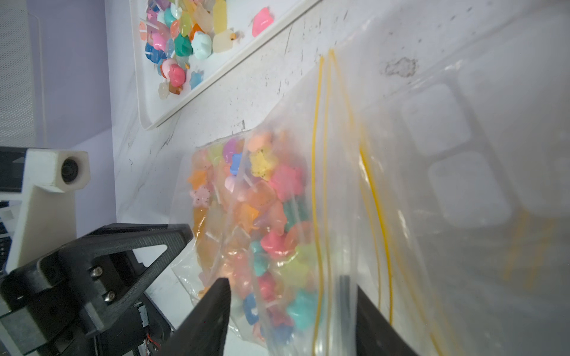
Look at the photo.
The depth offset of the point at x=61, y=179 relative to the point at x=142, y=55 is -18.4 cm.
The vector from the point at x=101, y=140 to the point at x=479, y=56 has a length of 74.8 cm.
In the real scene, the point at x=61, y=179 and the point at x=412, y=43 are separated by 25.3 cm, point to point.
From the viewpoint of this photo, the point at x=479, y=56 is 8.4 cm away.
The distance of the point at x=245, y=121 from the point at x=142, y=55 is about 29.4 cm.
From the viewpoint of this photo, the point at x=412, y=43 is 9.9 cm away.
